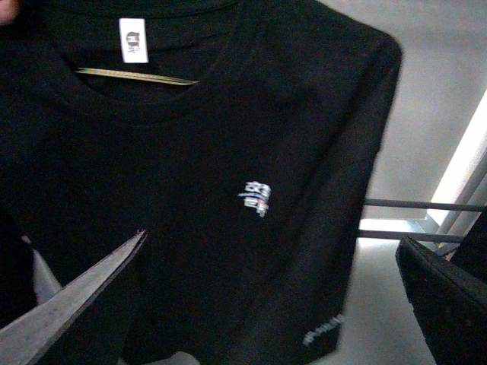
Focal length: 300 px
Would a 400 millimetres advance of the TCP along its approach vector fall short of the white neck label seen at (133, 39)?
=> No.
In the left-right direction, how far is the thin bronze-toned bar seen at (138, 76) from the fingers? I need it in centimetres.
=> 9 to the left
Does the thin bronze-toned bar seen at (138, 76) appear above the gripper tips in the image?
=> Yes.
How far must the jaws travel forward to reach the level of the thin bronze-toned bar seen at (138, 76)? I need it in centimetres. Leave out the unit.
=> 16
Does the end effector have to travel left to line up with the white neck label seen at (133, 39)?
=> Yes.
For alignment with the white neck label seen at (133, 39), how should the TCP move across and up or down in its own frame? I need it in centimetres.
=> 9 to the left, 5 up
